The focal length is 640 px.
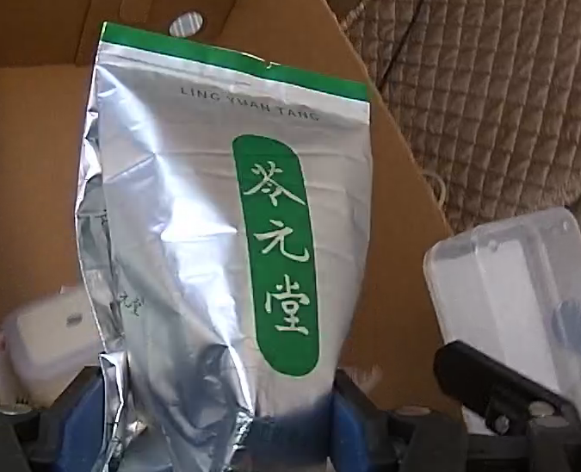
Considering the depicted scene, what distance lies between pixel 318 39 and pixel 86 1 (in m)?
0.14

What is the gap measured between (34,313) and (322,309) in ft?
0.61

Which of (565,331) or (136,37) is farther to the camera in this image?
(565,331)

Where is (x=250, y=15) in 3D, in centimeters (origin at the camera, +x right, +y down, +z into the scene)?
(-2.4, -14.7, 41.2)

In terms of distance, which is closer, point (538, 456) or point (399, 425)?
point (538, 456)

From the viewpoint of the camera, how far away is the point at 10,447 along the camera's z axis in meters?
0.08

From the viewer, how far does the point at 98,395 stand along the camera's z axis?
4.80 inches

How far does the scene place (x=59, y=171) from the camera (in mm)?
371

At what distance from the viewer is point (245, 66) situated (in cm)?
16.6

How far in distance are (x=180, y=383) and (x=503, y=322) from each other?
11.3cm

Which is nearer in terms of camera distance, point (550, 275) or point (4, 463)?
point (4, 463)

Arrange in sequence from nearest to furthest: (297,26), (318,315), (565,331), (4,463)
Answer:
(4,463) → (318,315) → (565,331) → (297,26)

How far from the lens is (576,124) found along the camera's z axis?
2.154 feet

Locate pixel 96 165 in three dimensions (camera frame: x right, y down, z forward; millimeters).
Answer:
(-44, -16, 143)

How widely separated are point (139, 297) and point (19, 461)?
0.06 metres

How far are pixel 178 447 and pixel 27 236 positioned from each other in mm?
257

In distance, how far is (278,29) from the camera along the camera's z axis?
39.0 cm

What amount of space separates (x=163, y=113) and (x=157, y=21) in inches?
11.37

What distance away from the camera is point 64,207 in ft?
1.19

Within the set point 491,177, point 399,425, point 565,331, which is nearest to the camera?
point 399,425

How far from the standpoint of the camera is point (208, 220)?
135mm

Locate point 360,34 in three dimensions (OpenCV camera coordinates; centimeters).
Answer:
(10.6, -29.3, 90.6)

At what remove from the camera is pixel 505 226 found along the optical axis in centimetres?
20.4
